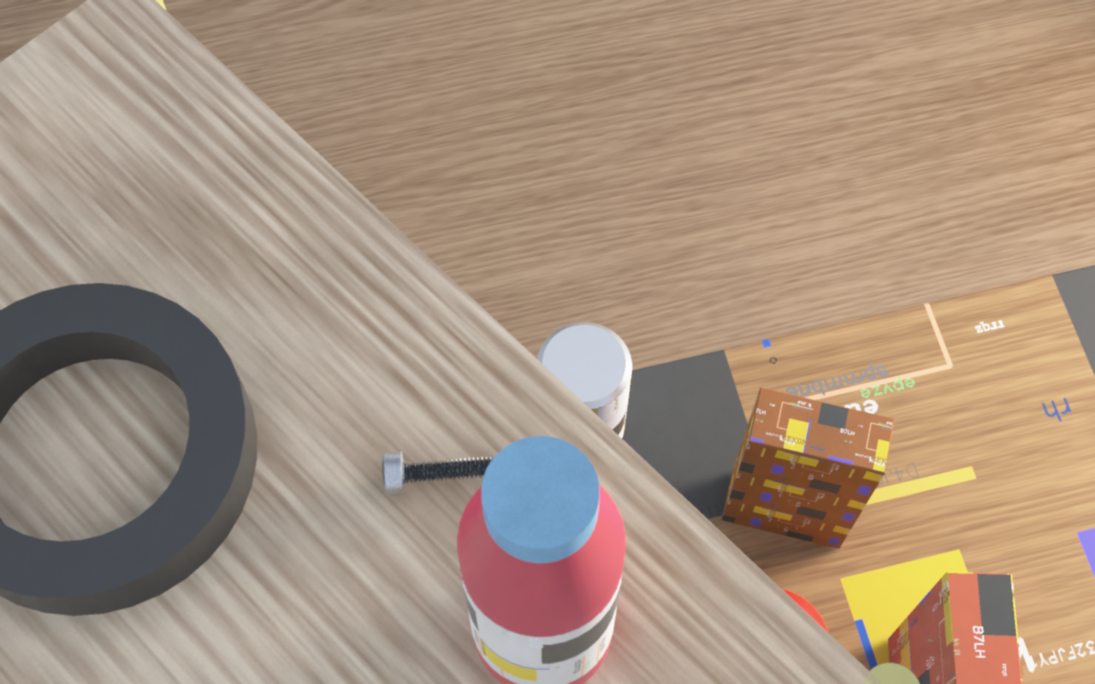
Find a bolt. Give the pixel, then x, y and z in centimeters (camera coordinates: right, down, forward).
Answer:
(424, 471), at (-4.2, 4.5, 53.2)

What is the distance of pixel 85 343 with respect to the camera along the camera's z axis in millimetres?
547

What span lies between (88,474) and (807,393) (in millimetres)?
737

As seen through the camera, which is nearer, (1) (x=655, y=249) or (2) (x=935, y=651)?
(2) (x=935, y=651)

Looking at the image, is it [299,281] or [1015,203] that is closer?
[299,281]

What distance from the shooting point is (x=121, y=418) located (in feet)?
1.808

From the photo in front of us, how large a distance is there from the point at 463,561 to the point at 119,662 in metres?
0.159

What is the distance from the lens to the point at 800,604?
3.446 feet

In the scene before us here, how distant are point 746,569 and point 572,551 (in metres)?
0.150

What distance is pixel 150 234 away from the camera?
581 mm

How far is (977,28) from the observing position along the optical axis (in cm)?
209.2

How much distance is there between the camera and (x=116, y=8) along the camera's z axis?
24.55 inches

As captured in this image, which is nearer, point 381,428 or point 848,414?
point 381,428

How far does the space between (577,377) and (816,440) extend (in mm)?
172

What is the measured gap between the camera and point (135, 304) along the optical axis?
543 millimetres

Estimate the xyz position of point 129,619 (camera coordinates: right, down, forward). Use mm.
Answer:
(-142, 94, 521)

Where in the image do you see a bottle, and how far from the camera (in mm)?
(541, 564), 399 mm

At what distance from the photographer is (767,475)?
103.5cm

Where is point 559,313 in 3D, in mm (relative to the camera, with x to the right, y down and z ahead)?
(14, -36, 1917)
